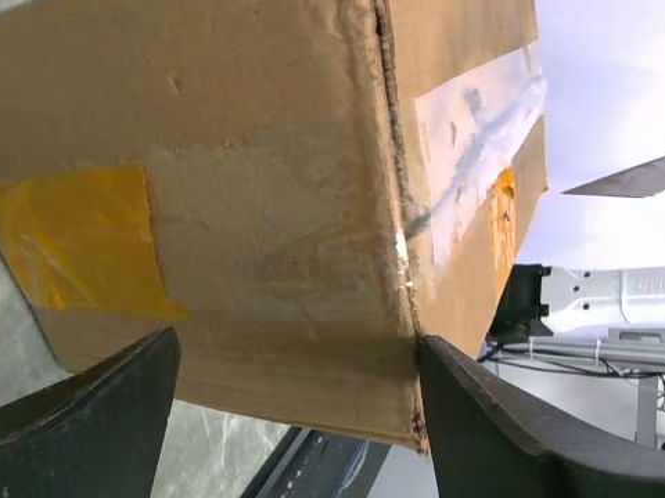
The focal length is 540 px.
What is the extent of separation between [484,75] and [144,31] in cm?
12.3

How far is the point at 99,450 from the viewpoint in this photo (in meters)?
0.095

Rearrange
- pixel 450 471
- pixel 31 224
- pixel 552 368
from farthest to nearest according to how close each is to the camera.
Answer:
pixel 552 368 → pixel 31 224 → pixel 450 471

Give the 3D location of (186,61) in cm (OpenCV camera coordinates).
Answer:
(-3.8, -4.9, 14.3)

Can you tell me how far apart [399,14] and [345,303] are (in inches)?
2.89

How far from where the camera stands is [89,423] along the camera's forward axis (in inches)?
3.57

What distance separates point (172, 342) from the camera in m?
0.143

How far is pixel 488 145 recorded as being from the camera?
0.213 meters

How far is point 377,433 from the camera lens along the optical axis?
16.2cm

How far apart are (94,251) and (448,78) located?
0.435 ft

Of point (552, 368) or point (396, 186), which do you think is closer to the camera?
point (396, 186)

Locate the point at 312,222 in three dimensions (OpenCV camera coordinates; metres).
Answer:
(-0.005, -0.007, 0.144)

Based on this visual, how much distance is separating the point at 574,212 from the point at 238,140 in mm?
828

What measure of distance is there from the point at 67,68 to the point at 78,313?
3.88 inches

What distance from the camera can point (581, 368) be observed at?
94.7 cm

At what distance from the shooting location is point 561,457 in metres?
0.066

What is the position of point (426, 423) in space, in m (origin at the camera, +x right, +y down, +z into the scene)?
(0.024, 0.045, 0.138)

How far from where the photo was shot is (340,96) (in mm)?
128

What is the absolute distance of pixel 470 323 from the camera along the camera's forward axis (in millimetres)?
195

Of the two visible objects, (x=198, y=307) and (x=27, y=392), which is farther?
(x=27, y=392)

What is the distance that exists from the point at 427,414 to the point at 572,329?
525 mm

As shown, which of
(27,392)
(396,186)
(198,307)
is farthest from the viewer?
(27,392)
